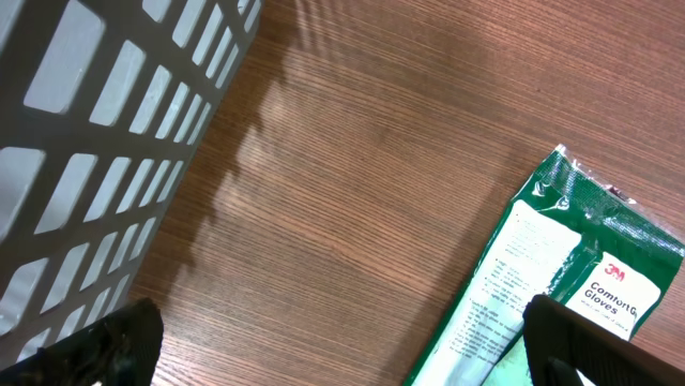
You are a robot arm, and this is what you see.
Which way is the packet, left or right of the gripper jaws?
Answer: right
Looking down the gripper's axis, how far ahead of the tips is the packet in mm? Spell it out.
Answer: one hundred thirty-three millimetres
